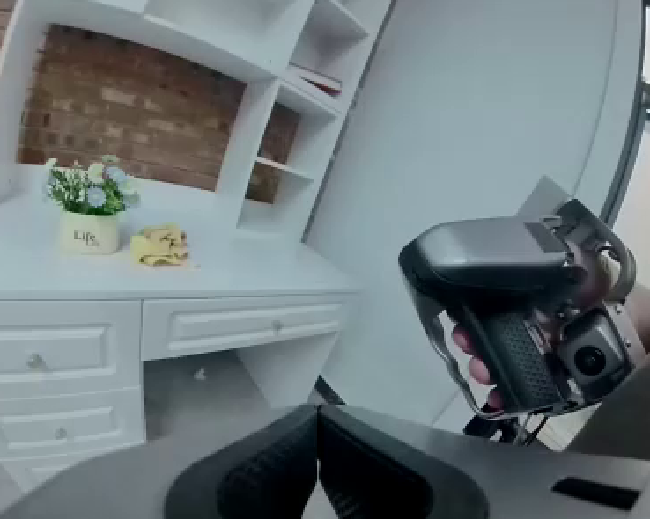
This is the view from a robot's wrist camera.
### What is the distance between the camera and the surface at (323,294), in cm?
74 centimetres

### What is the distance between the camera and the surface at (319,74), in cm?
83 centimetres

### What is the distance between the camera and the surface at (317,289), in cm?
71 centimetres

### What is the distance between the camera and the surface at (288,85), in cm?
74 centimetres

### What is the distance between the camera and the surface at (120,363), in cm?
41 centimetres

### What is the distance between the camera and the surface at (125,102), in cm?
69 centimetres

